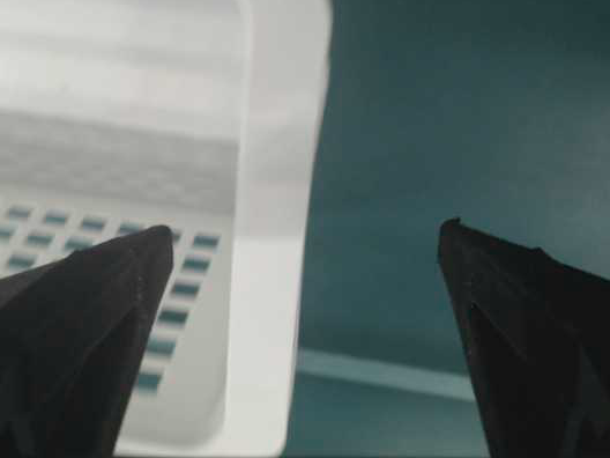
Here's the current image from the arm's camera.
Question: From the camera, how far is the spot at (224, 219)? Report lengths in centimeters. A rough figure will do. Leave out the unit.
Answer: 30

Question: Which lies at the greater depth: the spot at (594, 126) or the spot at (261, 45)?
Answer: spot at (594, 126)

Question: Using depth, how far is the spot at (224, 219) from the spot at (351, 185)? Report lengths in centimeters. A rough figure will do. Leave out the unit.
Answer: 5

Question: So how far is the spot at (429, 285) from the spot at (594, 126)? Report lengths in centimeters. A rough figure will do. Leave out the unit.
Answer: 9

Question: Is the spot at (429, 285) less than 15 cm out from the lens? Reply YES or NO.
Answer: NO.

